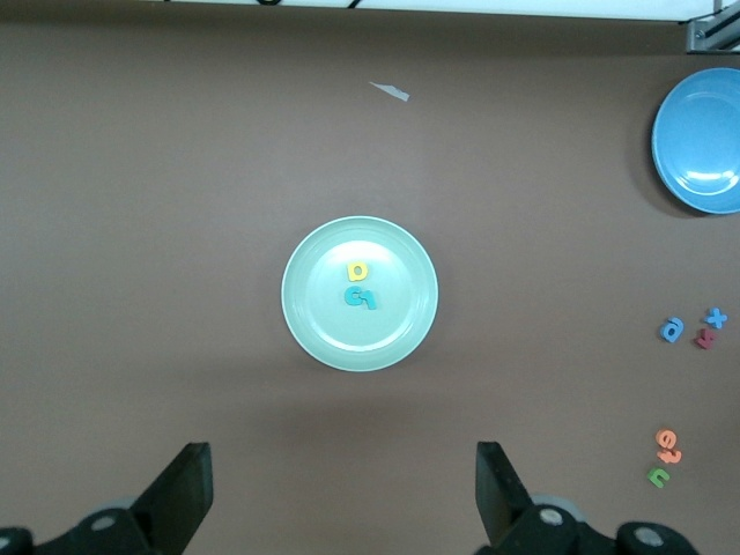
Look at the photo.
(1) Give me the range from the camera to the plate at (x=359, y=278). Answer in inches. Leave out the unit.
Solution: 23
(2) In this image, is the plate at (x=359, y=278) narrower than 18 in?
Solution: yes
